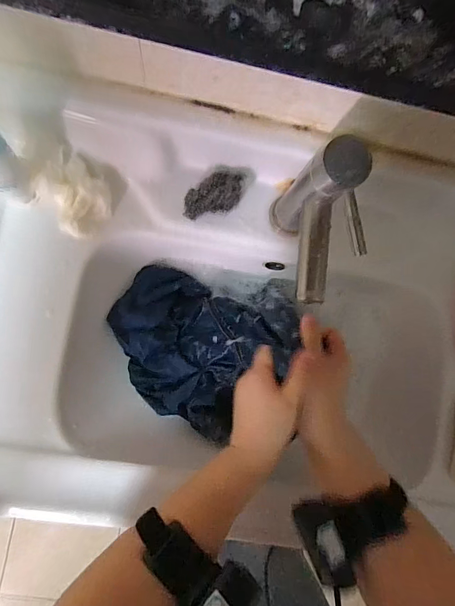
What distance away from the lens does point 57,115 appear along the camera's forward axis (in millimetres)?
407

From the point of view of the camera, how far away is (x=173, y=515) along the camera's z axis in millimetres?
312

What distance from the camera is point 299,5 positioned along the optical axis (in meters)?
0.173

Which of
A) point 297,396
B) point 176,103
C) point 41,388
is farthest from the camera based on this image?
point 41,388

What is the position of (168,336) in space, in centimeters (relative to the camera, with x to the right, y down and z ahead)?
(-8.2, 4.7, 51.4)

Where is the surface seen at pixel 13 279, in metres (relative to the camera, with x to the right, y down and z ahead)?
(-0.264, -0.029, 0.456)

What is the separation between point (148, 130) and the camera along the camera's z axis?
0.424 metres

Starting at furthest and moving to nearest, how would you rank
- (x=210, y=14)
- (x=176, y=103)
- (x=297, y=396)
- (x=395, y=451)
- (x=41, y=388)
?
1. (x=395, y=451)
2. (x=41, y=388)
3. (x=176, y=103)
4. (x=297, y=396)
5. (x=210, y=14)

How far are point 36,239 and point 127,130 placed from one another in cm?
17.4

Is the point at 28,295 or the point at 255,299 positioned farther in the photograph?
the point at 255,299

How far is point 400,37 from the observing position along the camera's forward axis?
17.6cm

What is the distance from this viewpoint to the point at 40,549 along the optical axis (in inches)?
42.65

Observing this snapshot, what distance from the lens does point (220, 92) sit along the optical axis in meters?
0.380

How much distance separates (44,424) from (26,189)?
0.909 feet

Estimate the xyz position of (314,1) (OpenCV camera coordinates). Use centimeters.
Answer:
(4.1, -14.2, 17.4)

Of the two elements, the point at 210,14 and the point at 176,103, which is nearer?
the point at 210,14

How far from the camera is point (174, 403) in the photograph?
508 millimetres

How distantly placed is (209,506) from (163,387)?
0.219m

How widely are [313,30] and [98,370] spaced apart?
44.0 centimetres

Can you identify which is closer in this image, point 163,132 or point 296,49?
point 296,49

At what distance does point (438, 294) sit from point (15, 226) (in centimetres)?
55.9

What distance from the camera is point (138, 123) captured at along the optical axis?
41.8cm

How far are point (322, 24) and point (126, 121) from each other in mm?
300
